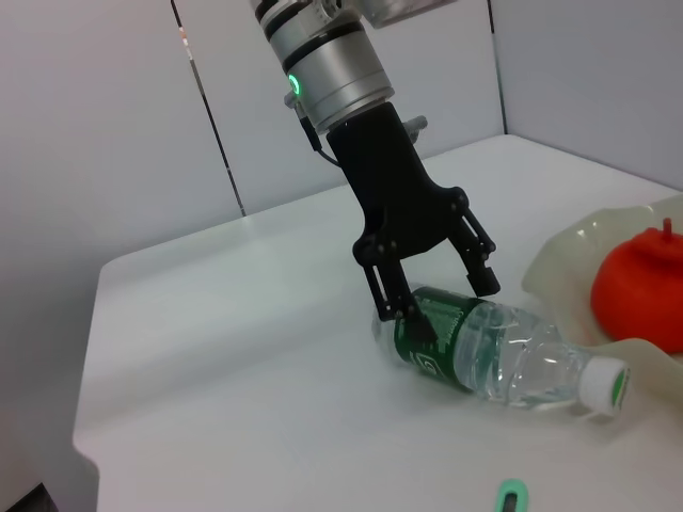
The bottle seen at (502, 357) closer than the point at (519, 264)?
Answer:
yes
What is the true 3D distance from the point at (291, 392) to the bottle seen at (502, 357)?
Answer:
Close to 17.1 cm.
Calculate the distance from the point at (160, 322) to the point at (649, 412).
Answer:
roughly 45.1 cm
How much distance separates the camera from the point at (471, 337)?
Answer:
It's roughly 41.5 cm from the lens.
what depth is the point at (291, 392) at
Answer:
The camera is 49.2 cm from the point at (291, 392).
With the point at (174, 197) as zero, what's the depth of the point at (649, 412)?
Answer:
Something like -46.4 cm.
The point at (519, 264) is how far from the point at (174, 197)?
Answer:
Somewhere around 47.6 cm.
